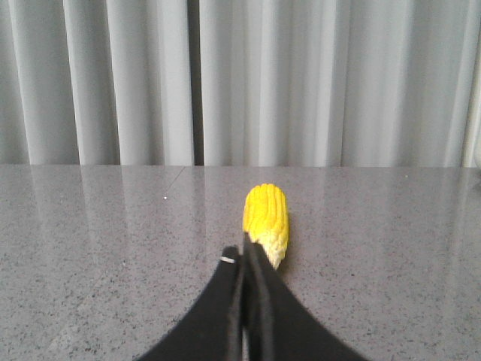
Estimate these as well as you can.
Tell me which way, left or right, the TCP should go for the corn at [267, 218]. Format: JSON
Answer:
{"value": "right"}
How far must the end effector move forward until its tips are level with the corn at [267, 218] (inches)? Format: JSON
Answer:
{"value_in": 9}
